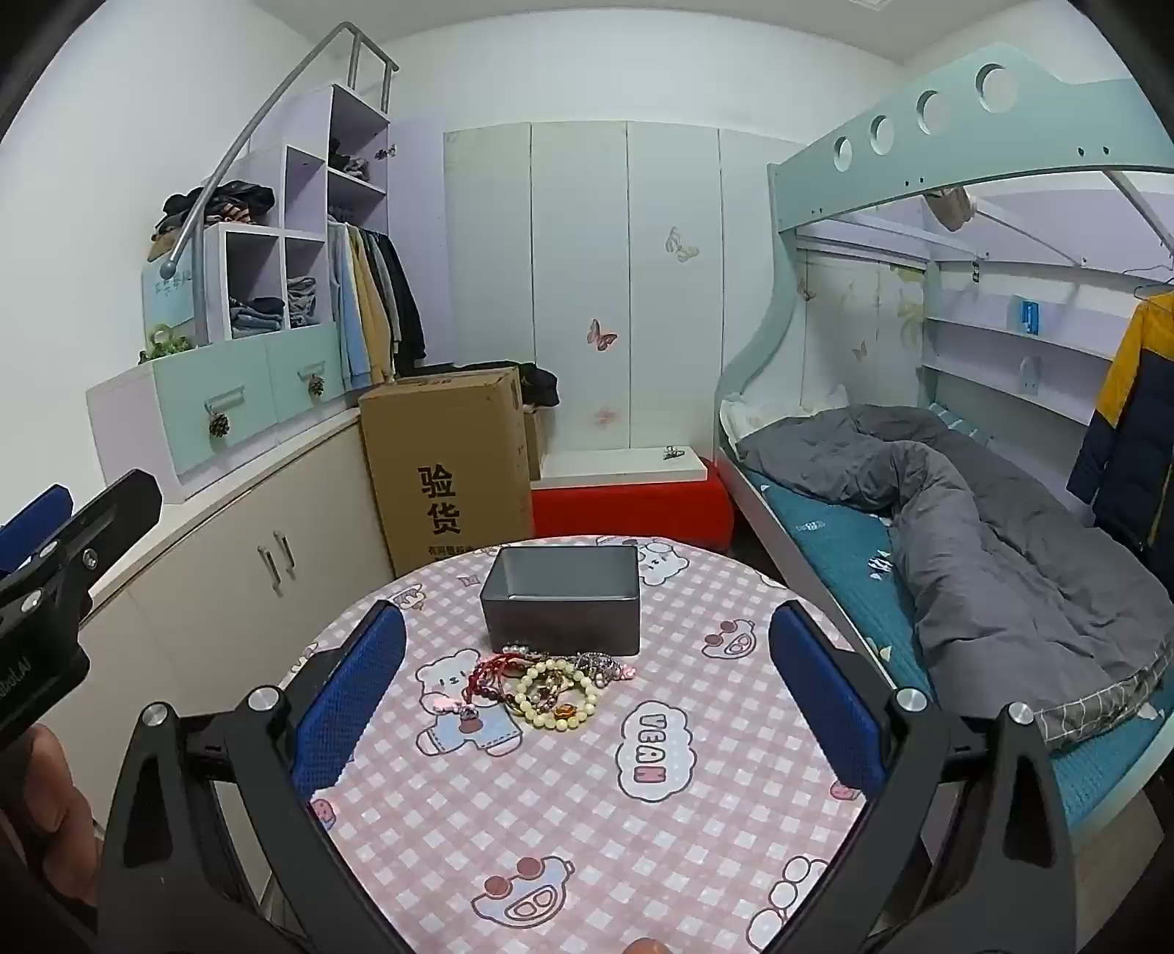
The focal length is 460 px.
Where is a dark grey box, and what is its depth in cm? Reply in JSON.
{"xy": [519, 601], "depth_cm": 38.1}
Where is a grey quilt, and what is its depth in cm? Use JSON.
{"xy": [963, 531], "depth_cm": 69.3}
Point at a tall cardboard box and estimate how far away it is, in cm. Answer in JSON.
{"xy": [446, 439], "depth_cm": 120.4}
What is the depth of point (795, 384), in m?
1.83
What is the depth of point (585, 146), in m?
1.48
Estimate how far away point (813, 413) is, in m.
1.82
